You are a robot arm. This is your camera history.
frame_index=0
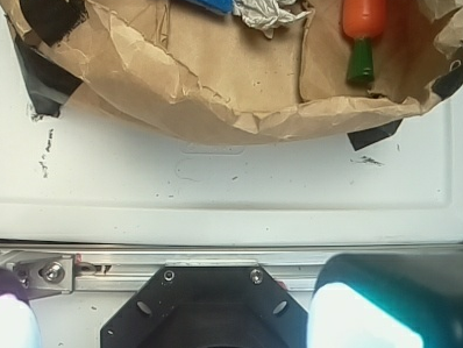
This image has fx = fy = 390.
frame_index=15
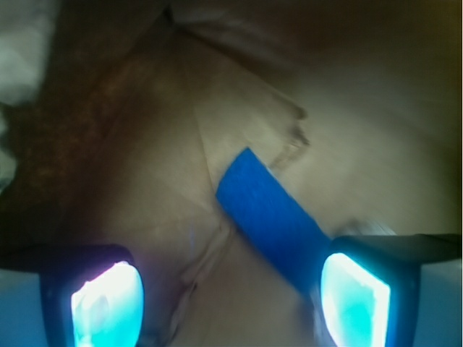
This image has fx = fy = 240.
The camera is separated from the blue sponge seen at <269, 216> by 10.4 cm.
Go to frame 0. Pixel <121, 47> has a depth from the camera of 15.7 cm.
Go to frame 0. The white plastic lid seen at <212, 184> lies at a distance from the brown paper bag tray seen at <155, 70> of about 13.7 cm.
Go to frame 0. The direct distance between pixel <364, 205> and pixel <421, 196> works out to 4.6 cm.
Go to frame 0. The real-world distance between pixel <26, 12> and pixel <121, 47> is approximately 4.8 cm.
